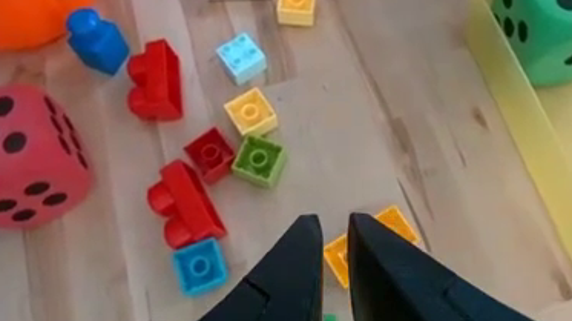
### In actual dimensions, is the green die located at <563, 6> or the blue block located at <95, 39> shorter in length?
blue block

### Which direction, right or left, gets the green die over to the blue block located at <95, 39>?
left

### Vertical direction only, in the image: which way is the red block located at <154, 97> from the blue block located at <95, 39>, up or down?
down

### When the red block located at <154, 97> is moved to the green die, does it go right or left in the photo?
right

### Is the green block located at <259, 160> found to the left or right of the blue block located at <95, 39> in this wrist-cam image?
right

